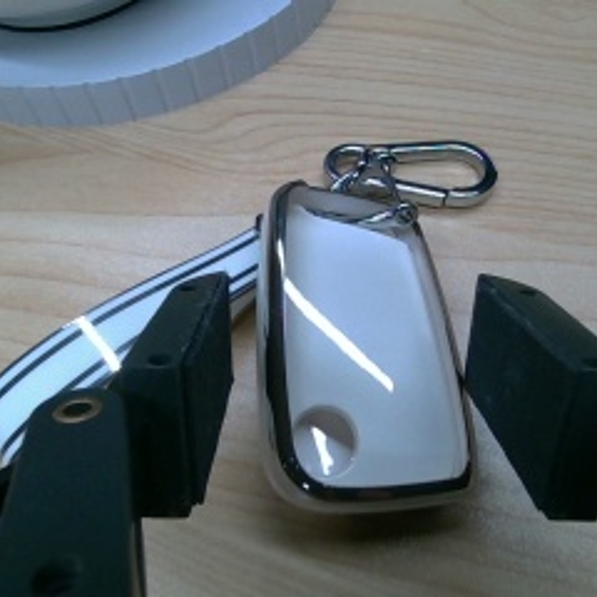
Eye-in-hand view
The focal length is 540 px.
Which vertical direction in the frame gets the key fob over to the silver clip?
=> Up
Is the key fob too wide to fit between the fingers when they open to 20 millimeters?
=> Yes
